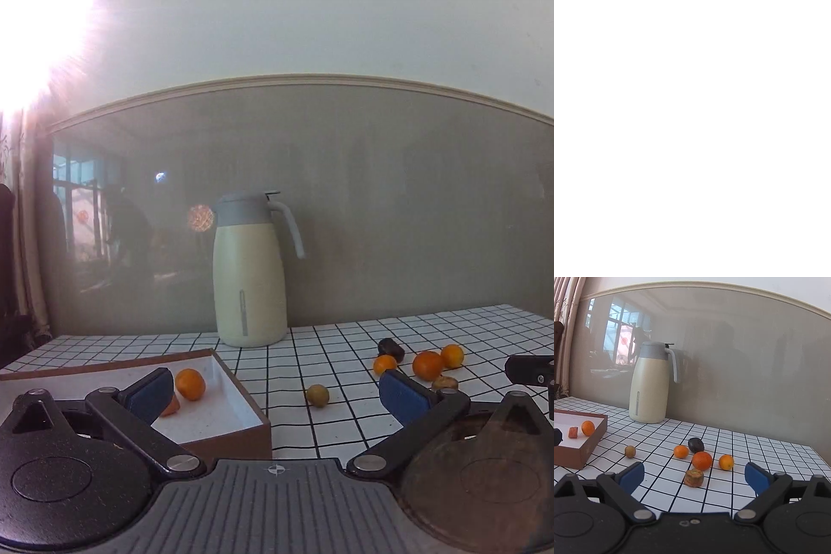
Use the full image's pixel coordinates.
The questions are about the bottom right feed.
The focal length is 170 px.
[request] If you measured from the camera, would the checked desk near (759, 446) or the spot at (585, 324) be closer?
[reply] The checked desk near (759, 446)
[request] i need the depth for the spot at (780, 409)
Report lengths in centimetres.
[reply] Approx. 60.3 centimetres
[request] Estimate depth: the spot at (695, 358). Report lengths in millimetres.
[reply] Approx. 634 millimetres
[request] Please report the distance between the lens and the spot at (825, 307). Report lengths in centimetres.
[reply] Approx. 47.6 centimetres
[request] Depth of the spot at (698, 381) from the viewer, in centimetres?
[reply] Approx. 65.0 centimetres
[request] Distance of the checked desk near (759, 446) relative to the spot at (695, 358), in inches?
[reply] Approx. 15.1 inches
